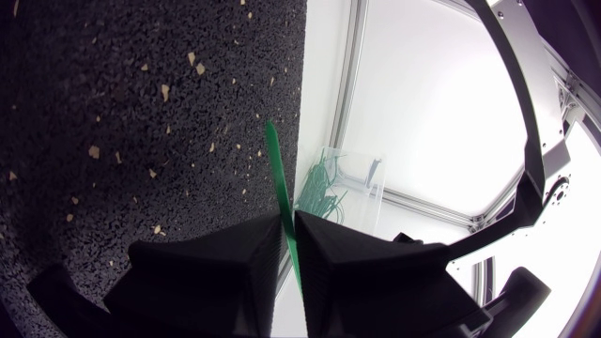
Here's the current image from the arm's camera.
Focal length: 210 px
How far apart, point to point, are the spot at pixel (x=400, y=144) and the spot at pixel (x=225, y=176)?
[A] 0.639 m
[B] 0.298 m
[A] 0.639 m
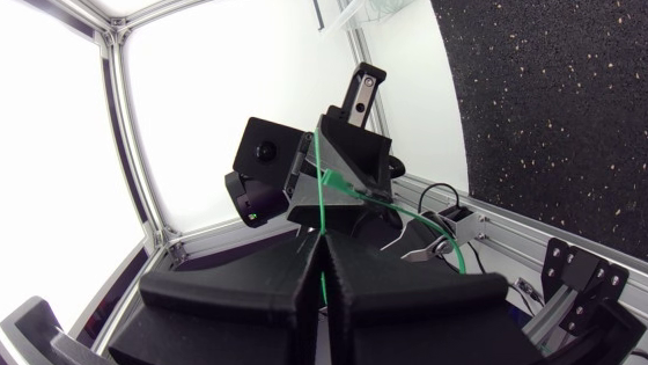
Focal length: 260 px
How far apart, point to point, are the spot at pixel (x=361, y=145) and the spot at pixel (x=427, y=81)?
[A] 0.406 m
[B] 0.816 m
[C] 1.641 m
[A] 0.406 m
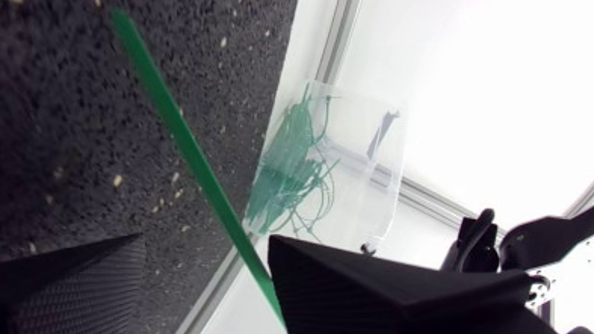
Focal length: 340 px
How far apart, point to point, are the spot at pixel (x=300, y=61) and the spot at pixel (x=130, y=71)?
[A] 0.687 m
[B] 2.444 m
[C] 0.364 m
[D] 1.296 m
[C] 0.364 m
